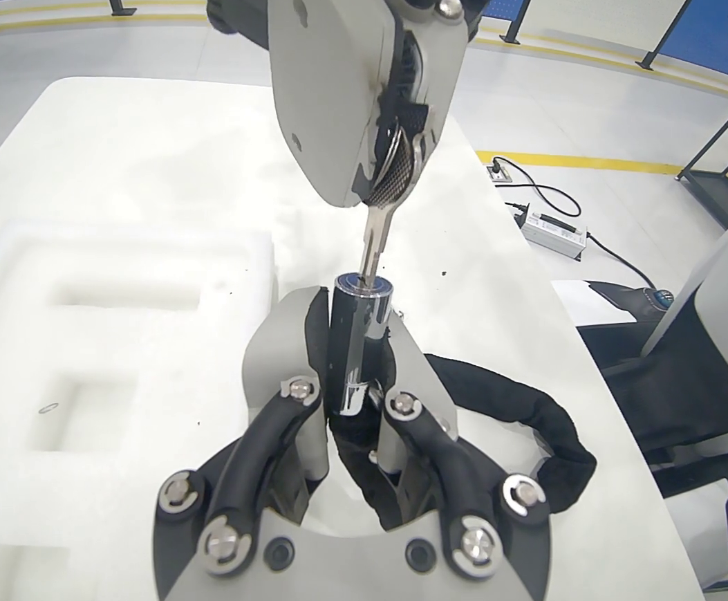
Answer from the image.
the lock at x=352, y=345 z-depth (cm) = 10.4
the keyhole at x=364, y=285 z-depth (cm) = 10.6
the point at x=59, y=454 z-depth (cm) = 16.3
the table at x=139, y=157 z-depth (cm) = 36.2
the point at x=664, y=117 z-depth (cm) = 247.4
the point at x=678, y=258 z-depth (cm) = 147.8
